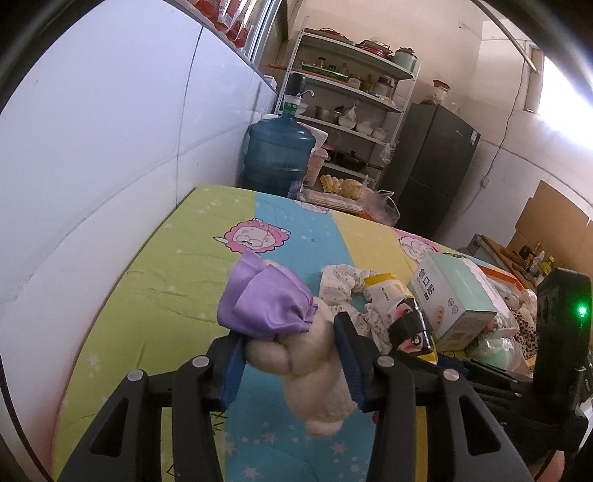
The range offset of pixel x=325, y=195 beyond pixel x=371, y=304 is 75.7 cm.
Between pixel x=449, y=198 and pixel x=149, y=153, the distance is 222.3 cm.
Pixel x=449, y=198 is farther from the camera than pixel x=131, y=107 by 156.5 cm.
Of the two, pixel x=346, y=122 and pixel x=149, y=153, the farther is pixel x=346, y=122.
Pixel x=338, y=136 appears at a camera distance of 184.0 cm.
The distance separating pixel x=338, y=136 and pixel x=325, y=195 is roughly 126.2 cm.
